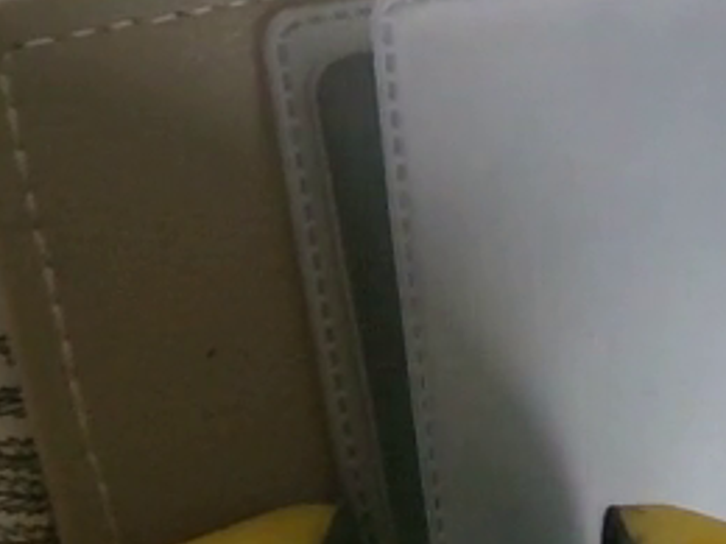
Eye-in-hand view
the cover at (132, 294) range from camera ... 0.089 m.
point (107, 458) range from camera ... 0.091 m.
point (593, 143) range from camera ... 0.103 m.
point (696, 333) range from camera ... 0.113 m.
